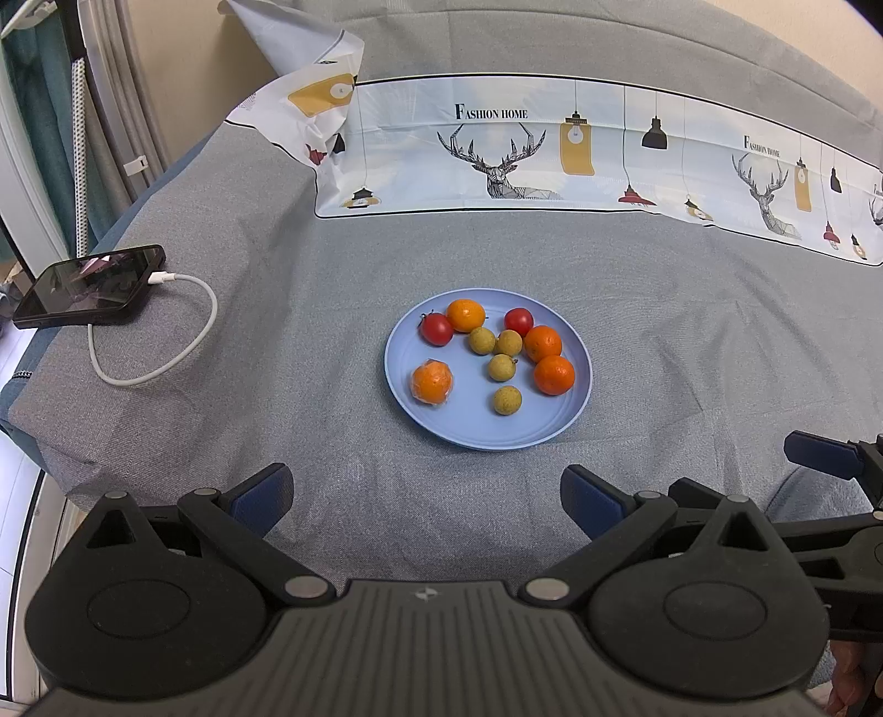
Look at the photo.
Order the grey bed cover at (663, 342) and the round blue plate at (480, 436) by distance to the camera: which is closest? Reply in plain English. I'd say the round blue plate.
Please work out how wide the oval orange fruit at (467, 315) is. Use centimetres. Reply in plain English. Best guess: 3.7 centimetres.
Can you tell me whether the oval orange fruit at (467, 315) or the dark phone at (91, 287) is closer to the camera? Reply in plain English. Pretty sure it's the dark phone.
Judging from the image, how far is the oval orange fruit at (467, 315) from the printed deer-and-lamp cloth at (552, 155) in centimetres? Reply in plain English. Around 43.3 centimetres, point to point.
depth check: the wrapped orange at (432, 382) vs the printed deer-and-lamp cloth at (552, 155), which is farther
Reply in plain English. The printed deer-and-lamp cloth, it's more distant.
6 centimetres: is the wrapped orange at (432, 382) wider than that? no
